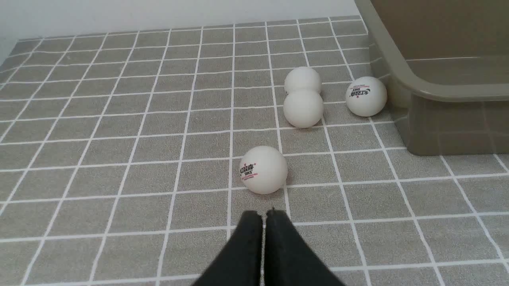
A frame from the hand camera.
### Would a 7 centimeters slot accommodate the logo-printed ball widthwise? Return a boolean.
true

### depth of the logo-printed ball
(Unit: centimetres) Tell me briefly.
Estimated at 28.1 centimeters.

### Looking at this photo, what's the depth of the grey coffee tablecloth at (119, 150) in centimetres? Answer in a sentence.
The depth is 34.0 centimeters.

